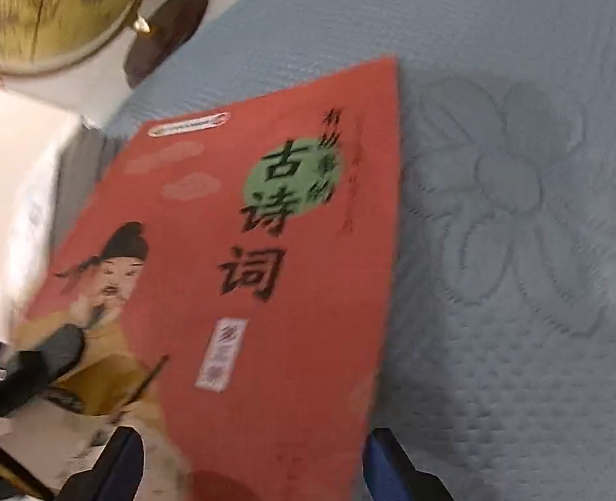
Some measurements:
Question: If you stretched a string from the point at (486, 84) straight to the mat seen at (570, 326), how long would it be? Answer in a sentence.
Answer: A string stretched from the point at (486, 84) to the mat seen at (570, 326) would measure 10.0 cm.

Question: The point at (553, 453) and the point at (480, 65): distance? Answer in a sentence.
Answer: Going straight from the point at (553, 453) to the point at (480, 65) covers 15.0 cm.

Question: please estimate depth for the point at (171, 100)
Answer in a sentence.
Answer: The camera sees the point at (171, 100) at a depth of 31.0 cm.

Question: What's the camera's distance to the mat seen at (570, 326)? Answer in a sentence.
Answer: Measured from the camera, the mat seen at (570, 326) is 10.6 cm away.

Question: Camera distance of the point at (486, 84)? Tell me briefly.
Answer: The point at (486, 84) is at a depth of 14.7 cm.

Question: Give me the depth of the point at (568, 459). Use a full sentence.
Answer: The distance between the camera and the point at (568, 459) comes out to 9.3 cm.

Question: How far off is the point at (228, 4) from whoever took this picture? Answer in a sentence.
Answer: The z-distance from the camera to the point at (228, 4) is 33.0 cm.

